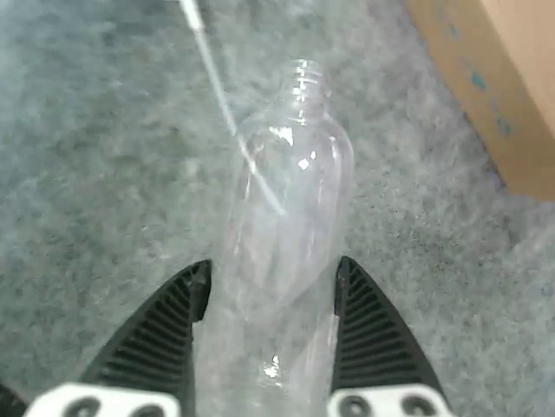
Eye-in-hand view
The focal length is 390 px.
> Along the viewing direction, how far away is pixel (440, 261)?
A: 103 millimetres
B: 208 millimetres
B
> Pixel (448, 345) is it farther from camera than pixel (166, 89)?
A: Yes
B: No
A
> Looking at this photo, what's the depth of pixel (434, 129)?
A: 126 millimetres
B: 469 millimetres
C: 303 millimetres
D: 195 millimetres
D
> what is distance of pixel (96, 119) to the camera
A: 187 millimetres
B: 107 millimetres
A
> What's the camera depth reading for pixel (346, 248)?
A: 643 millimetres
B: 438 millimetres
C: 203 millimetres
D: 298 millimetres
C
